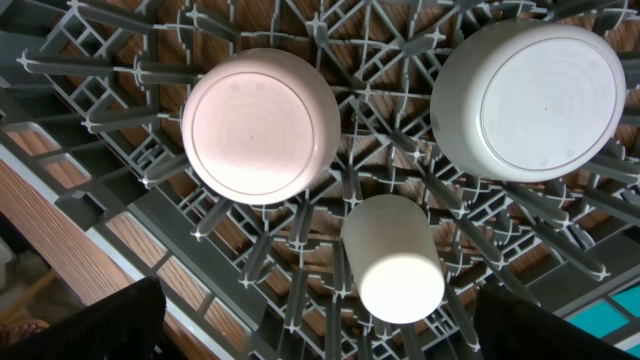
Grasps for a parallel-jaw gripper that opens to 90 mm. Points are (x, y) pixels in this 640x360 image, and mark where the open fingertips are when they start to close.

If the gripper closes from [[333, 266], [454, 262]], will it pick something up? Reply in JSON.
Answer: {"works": true}

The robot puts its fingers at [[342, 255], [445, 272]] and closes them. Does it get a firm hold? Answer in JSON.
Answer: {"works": true}

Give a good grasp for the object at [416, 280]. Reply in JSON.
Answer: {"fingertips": [[341, 280], [436, 221]]}

